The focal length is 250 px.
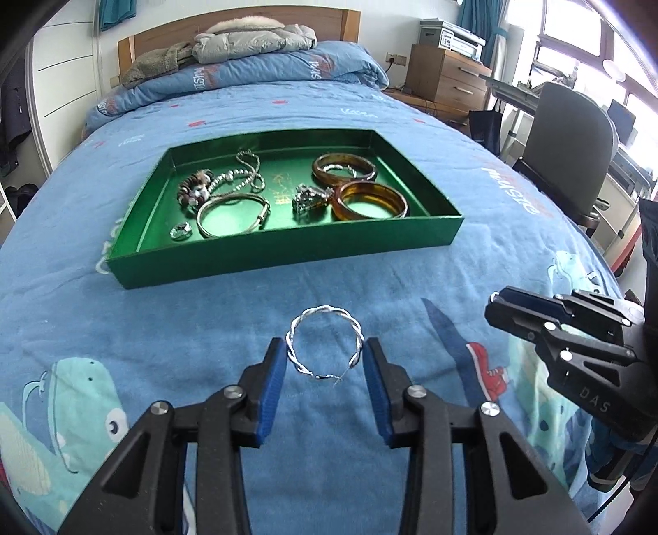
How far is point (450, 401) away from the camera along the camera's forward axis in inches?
5.21

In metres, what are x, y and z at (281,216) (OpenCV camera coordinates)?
(-0.040, -0.055, 0.224)

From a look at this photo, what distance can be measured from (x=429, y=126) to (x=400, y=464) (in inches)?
27.96

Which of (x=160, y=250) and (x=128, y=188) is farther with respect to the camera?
(x=128, y=188)

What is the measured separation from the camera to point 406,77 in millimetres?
1407

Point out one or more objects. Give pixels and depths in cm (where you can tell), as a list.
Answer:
- shiny green rectangular tray (288, 250): 17.9 cm
- thin silver bangle (233, 213)
- twisted silver hoop (325, 347)

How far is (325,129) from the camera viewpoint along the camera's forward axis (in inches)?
12.26

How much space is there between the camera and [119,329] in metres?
0.141

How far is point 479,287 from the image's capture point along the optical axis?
0.191 metres

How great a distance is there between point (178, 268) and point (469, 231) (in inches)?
11.01

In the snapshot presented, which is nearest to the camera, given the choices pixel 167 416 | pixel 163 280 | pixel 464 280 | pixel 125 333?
pixel 167 416

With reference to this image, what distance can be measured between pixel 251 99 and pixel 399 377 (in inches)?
31.22

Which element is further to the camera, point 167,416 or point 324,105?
point 324,105

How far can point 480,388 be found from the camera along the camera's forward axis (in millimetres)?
138

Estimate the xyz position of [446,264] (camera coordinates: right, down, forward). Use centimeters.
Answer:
(10.6, -1.1, 20.3)

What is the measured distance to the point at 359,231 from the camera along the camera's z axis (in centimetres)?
18.1

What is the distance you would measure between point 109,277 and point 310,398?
0.660 ft

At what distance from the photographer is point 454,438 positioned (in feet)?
0.211
